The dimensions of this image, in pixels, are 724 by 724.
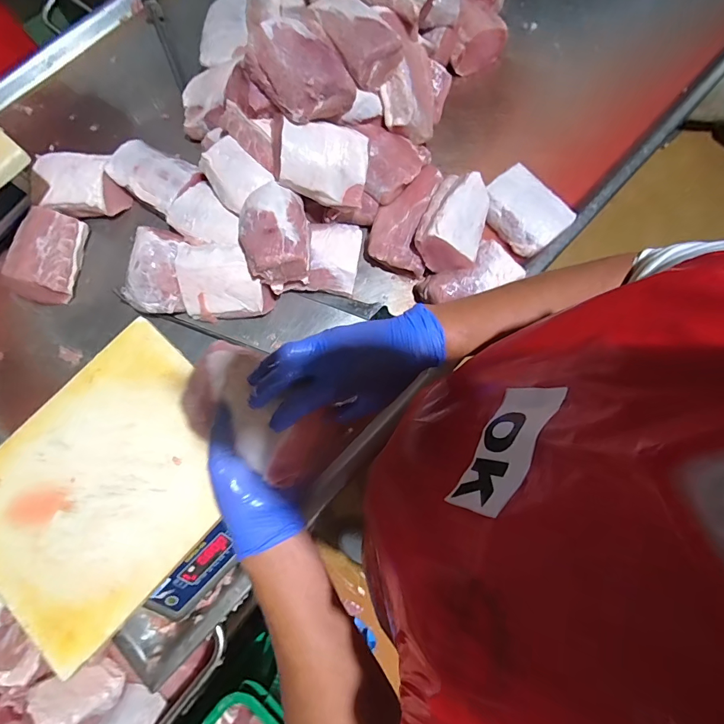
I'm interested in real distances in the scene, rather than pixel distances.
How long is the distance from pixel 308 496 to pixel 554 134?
1.480 m

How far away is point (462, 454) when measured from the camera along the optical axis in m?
0.289

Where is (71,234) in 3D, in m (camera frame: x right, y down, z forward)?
(-0.541, -0.237, 0.733)

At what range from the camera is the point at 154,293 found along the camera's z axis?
0.684m

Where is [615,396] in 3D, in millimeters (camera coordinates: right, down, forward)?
(141, 19, 219)

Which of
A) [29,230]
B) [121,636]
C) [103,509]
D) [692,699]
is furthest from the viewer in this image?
[29,230]

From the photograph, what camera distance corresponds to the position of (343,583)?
1.484m

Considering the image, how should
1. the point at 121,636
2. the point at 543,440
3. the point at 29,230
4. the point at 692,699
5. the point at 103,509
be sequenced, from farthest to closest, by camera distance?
1. the point at 29,230
2. the point at 121,636
3. the point at 103,509
4. the point at 543,440
5. the point at 692,699

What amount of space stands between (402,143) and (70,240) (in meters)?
0.641

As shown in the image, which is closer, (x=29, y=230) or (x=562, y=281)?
(x=562, y=281)

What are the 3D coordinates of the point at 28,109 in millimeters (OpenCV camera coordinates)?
(-728, -550, 860)

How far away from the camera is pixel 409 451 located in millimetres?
378

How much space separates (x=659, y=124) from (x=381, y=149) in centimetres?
56.6

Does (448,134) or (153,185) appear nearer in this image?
(153,185)

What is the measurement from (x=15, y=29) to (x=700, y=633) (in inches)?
56.75

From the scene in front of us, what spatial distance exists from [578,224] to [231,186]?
2.093 feet

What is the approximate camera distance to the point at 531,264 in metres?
0.735

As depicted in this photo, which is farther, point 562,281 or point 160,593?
point 160,593

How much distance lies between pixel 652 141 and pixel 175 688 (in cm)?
140.6

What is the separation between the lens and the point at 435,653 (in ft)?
0.638

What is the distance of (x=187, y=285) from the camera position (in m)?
0.685

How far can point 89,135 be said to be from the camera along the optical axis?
0.860 meters

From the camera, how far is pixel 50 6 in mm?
1179
